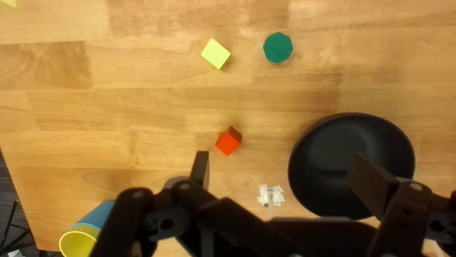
Which half of a mirrored copy of this photo contains the black bowl at 349,133, right or left?

Left

If the photo were rotated 180 degrees, which side would the black bowl at 349,133 end up on, left or right?

Left

